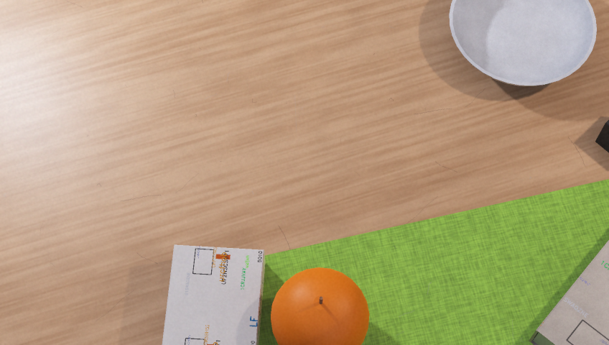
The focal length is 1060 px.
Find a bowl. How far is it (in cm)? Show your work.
Location: (524, 37)
Endpoints: (456, 43), (594, 43)
Size in the image = 594 - 456 = 138 px
Actual size ~ 12.0 cm
Depth = focal length * actual size / size in the image = 1060 * 12.0 / 138 = 92.2 cm
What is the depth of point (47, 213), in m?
0.89
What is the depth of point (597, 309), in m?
0.82
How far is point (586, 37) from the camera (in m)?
0.94
